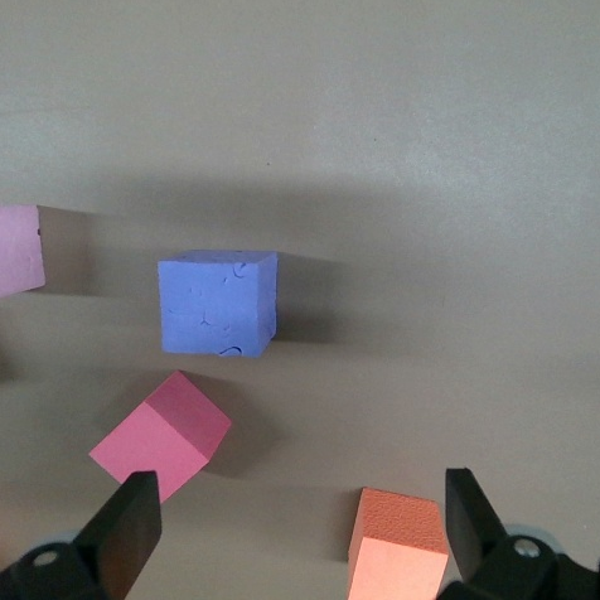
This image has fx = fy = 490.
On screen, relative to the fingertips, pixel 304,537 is lower.
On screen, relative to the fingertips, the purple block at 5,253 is higher.
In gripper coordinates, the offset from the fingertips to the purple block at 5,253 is 206 mm left, 71 mm up and 168 mm forward.
